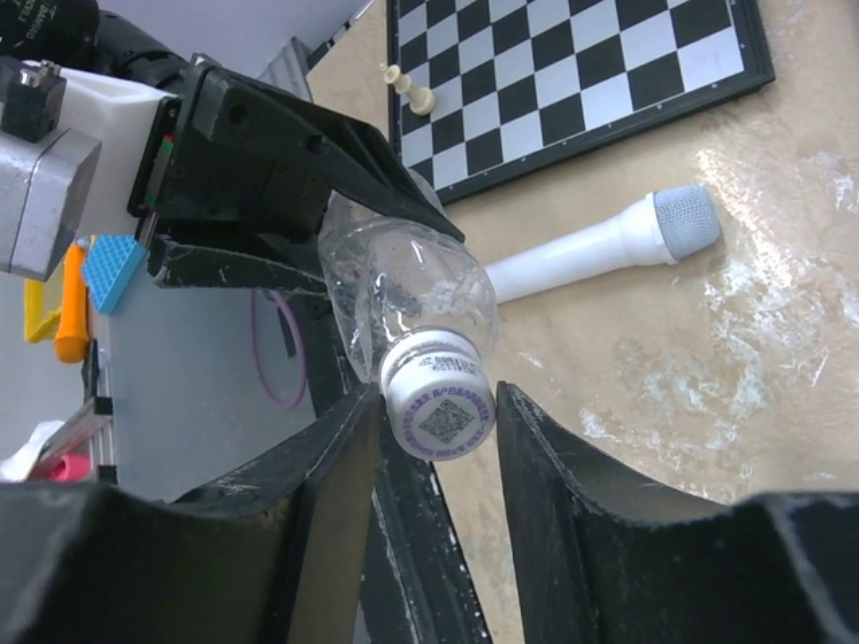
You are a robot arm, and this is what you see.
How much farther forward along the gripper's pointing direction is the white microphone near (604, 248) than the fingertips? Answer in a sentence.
Along the gripper's pointing direction, the white microphone near (604, 248) lies ahead of the fingertips by 18.8 cm.

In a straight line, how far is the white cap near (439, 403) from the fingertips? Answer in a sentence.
Distance from the claw tips to the white cap near (439, 403) is estimated at 1.0 cm.

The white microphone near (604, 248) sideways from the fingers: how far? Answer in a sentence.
The lateral shift required before the jaws line up with the white microphone near (604, 248) is 11.2 cm to the right.

